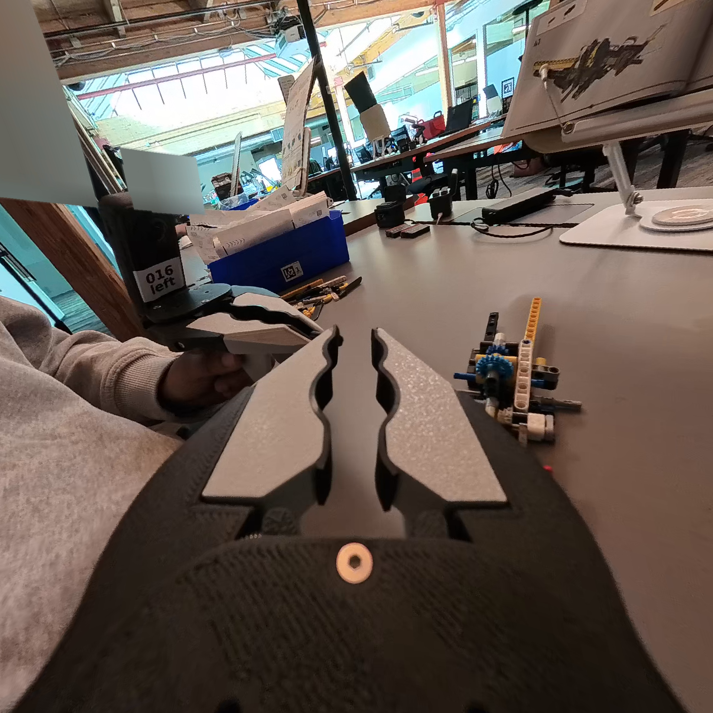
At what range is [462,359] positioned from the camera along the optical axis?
0.29 m

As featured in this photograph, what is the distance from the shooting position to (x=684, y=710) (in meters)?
0.04

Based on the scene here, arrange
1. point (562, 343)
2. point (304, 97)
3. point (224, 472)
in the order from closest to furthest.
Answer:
point (224, 472), point (562, 343), point (304, 97)

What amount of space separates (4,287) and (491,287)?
5.00 metres

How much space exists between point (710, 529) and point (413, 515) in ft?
0.56

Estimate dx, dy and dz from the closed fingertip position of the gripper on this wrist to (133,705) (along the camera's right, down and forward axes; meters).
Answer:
(-0.027, 0.057, -0.116)

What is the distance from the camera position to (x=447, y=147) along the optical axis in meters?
2.45

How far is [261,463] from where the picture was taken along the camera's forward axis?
0.231 ft

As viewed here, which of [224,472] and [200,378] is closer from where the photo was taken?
[224,472]

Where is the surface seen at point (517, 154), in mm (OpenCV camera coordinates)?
(939, -1177, 1745)

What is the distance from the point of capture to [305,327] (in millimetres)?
213

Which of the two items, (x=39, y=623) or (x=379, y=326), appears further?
(x=379, y=326)

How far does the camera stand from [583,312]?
0.963 ft

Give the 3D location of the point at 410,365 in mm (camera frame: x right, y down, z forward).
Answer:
(19, 3, 106)

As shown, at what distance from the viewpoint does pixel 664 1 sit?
26.8 cm

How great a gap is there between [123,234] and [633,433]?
1.195 feet

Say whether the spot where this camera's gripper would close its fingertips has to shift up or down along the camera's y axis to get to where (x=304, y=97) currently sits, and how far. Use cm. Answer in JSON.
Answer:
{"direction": "up", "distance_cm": 97.2}

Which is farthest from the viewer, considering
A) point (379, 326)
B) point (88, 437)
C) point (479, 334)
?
point (379, 326)

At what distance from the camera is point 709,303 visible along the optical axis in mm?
255

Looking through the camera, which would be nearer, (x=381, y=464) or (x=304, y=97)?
(x=381, y=464)

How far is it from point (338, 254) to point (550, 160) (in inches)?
81.03

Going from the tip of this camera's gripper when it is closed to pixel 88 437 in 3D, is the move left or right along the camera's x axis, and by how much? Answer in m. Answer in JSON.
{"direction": "left", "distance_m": 0.190}

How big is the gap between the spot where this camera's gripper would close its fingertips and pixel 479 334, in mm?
206

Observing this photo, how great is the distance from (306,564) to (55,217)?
6.663 feet

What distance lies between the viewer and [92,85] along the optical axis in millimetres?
4547

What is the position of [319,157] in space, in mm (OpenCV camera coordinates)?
(-618, -3298, 4952)

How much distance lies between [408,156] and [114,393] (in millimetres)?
2598
